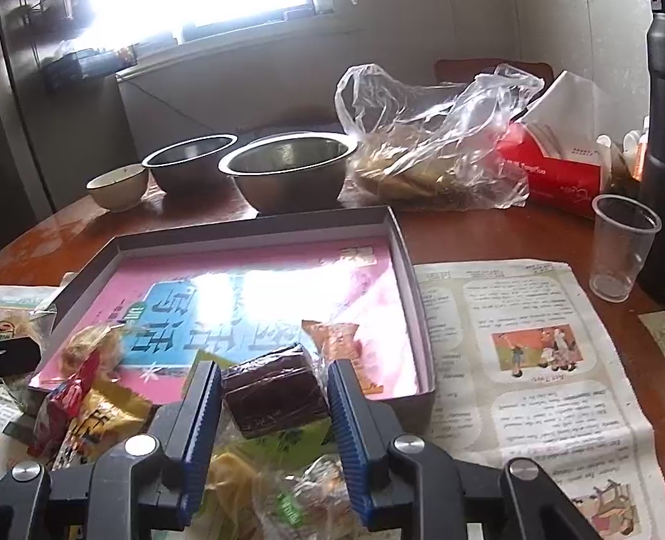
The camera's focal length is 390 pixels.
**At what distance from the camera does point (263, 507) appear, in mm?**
148 mm

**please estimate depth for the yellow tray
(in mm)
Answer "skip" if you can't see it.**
skip

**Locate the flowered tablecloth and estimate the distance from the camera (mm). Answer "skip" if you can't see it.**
skip

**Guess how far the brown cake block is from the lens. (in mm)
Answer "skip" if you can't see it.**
112 mm

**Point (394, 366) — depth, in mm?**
237 mm

